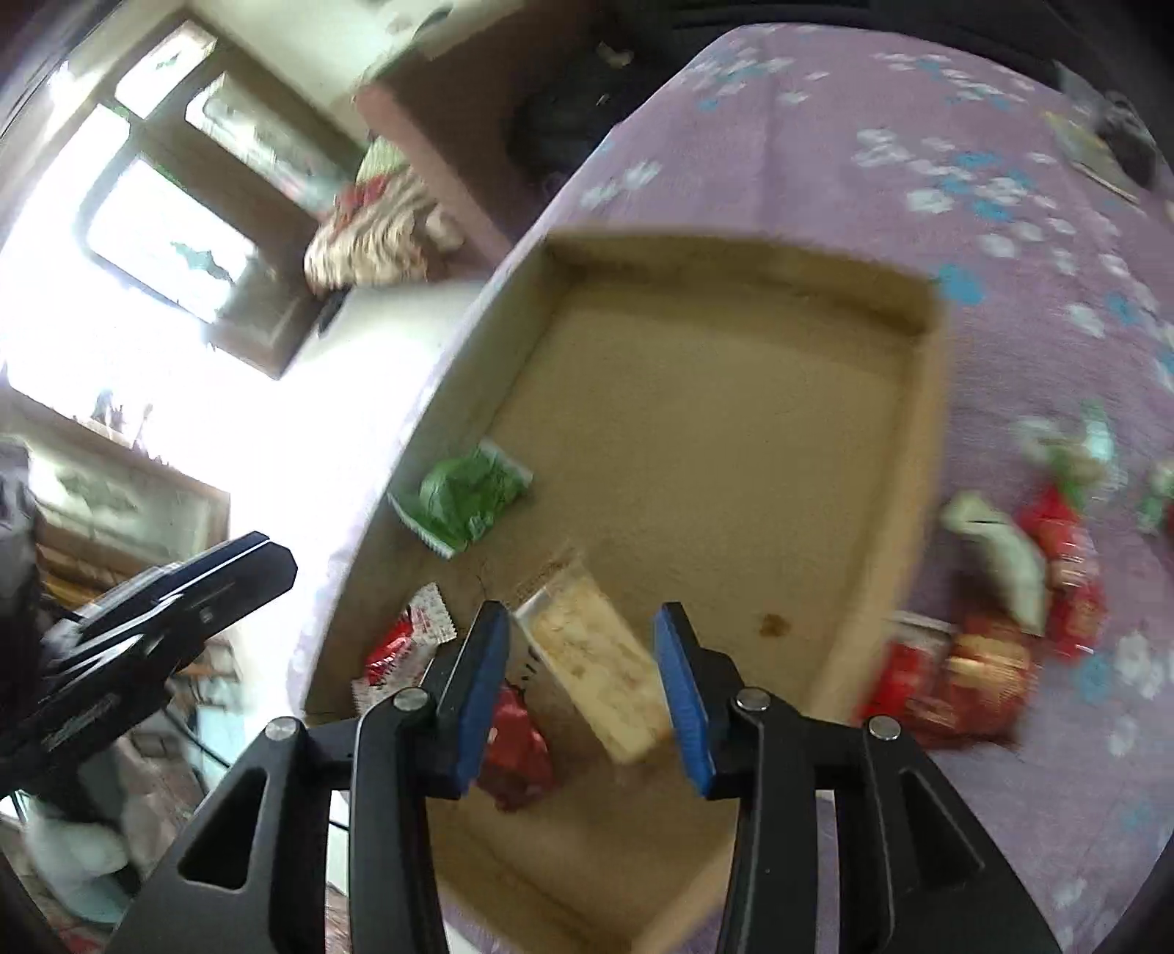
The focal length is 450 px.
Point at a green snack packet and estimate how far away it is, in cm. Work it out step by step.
Position in the image: (470, 500)
Edges: (411, 530), (521, 464)
Apparent size = sqrt((521 - 411)^2 + (530 - 464)^2) = 128 px
Physical size: about 6.2 cm
Distance from the camera = focal length * physical size / apparent size = 450 * 6.2 / 128 = 21.8 cm
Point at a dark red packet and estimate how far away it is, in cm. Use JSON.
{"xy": [518, 749], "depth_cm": 16.1}
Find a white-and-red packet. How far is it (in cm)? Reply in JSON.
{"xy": [408, 643], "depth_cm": 19.9}
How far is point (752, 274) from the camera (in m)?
0.167
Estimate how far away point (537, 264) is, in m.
0.229
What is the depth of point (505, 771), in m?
0.159
